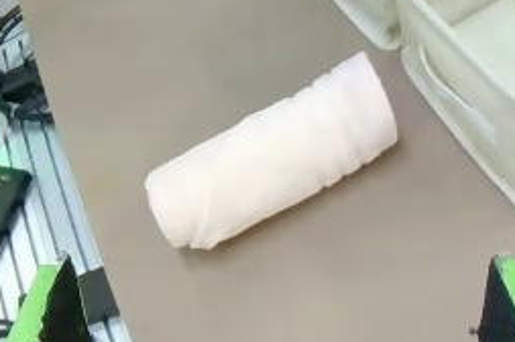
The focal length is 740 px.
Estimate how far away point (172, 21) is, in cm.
82.2
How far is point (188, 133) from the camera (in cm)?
71.9
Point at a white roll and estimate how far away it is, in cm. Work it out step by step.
Position in the image: (288, 151)
Edge pixels: (158, 225), (385, 96)
Apparent size = sqrt((385 - 158)^2 + (225 - 96)^2) = 261 px
Physical size: about 21.0 cm
Distance = focal length * physical size / apparent size = 740 * 21.0 / 261 = 59.5 cm
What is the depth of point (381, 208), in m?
0.61
